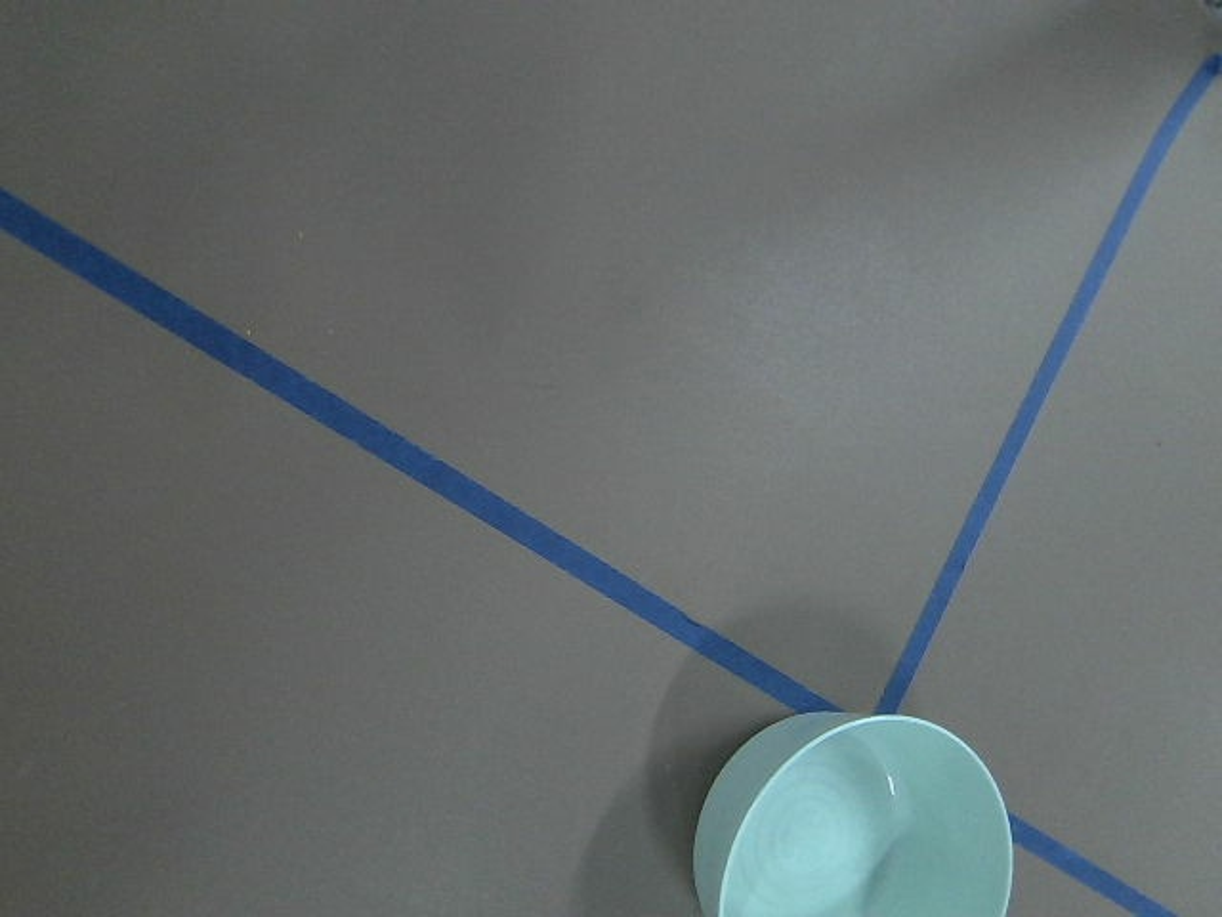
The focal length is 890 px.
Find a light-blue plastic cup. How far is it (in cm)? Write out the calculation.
Location: (842, 812)
Edges: (701, 814), (1005, 814)
Span in the image = 1005 − 701 = 304 px
Physical span ≈ 11.1 cm
Distance from the camera = focal length × physical span ÷ span in the image = 890 × 11.1 ÷ 304 = 32.5 cm
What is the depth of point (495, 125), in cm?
29.9
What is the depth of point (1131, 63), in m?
0.39
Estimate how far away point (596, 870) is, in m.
0.32
